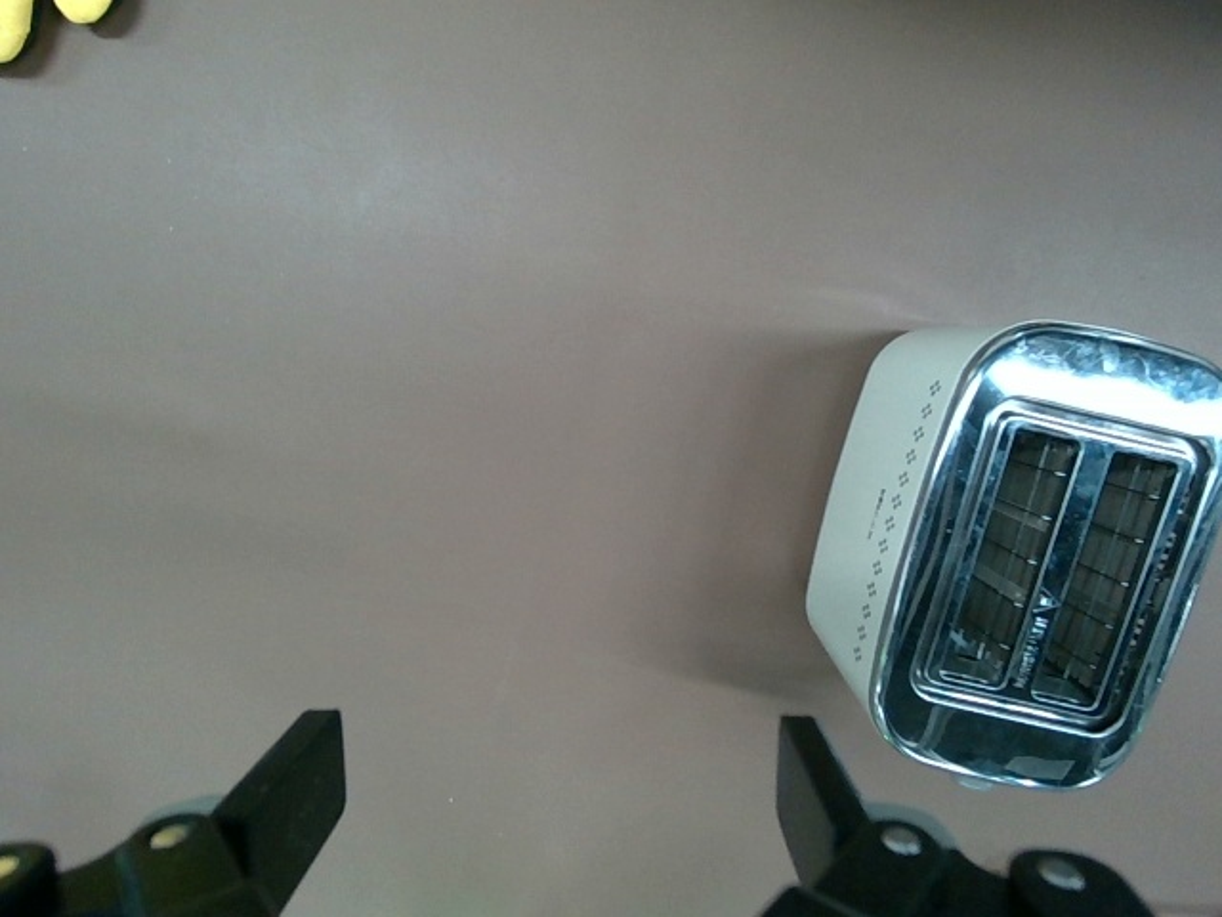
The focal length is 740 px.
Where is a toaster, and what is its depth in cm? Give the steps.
Pixel: (1024, 511)
Edges: (938, 764), (1084, 327)
Size in the image = √((1084 − 938)² + (764 − 327)²) = 461 px
Physical size ≈ 24.3 cm
Distance from the camera = focal length × physical size / size in the image = 740 × 24.3 / 461 = 39.0 cm
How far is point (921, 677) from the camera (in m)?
0.394
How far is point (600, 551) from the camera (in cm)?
57.1
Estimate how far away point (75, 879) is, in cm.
10.3
